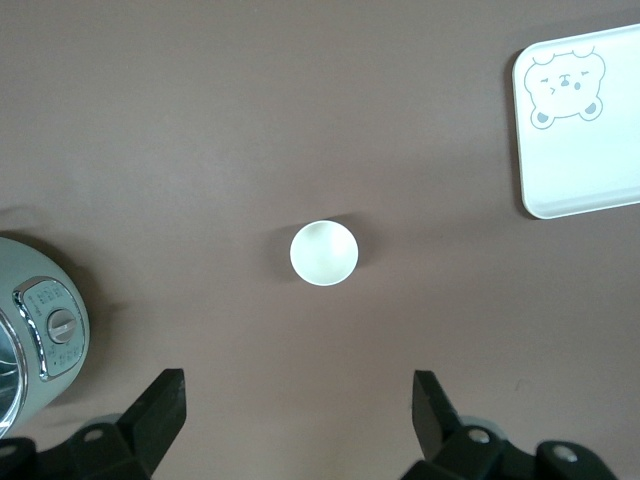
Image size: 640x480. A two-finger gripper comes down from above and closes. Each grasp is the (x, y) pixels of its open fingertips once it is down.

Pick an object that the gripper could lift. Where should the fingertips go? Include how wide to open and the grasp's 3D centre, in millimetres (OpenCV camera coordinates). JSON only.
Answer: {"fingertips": [[289, 241], [357, 239]], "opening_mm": 90, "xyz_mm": [1, -5, 514]}

